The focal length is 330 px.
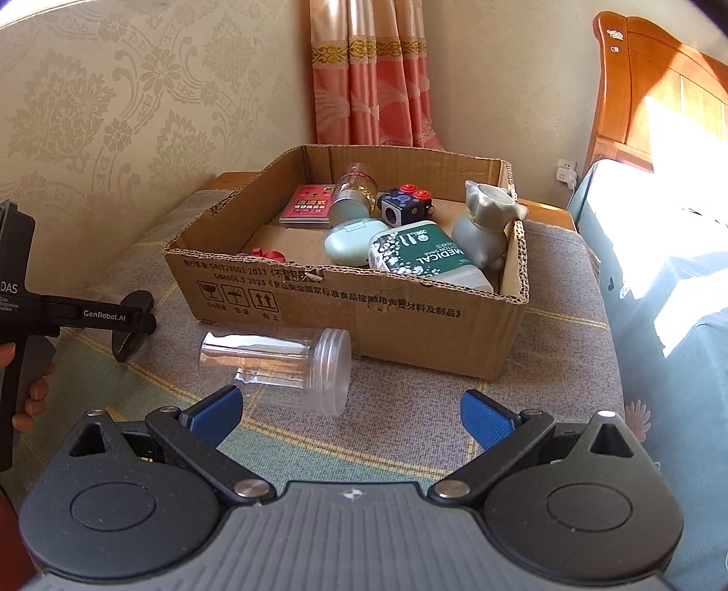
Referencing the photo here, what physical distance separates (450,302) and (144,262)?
1.131ft

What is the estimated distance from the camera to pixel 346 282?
0.19 metres

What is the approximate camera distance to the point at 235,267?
21.4 centimetres

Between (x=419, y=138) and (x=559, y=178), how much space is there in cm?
68.2

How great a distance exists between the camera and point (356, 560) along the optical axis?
0.04 meters

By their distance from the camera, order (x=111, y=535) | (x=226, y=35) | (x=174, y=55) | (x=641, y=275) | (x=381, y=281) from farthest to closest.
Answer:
(x=641, y=275), (x=226, y=35), (x=174, y=55), (x=381, y=281), (x=111, y=535)

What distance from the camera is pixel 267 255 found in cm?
27.6

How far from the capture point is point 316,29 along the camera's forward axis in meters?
0.63

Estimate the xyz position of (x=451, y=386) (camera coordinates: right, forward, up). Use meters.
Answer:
(0.069, 0.224, -0.052)

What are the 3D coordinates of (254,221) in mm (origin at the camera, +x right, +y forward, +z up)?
(-102, 336, 95)

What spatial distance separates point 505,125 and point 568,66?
40.5 centimetres

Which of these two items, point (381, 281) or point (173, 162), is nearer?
point (381, 281)

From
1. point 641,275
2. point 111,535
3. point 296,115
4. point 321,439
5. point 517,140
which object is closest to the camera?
point 111,535

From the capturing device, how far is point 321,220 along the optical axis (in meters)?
0.34

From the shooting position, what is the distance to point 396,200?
0.33 metres

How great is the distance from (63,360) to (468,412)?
0.37m

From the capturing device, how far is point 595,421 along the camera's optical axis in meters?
0.07

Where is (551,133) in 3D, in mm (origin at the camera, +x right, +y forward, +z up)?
(825, 1079, 739)

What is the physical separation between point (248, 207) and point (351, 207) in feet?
0.35

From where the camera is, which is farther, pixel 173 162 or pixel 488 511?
pixel 173 162

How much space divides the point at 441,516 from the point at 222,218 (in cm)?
30.0

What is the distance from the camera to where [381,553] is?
41mm

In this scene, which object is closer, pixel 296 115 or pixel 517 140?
pixel 296 115
